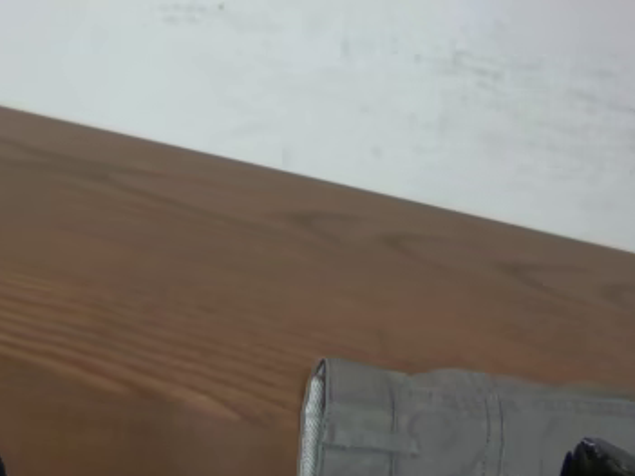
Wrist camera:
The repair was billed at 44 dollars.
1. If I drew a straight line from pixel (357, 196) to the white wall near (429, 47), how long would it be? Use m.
0.153
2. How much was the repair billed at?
44 dollars
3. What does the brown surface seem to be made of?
Wood, or a wood-look material
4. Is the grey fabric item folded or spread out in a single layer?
It appears to be folded.
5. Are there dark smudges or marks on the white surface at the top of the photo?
Yes, faint ones
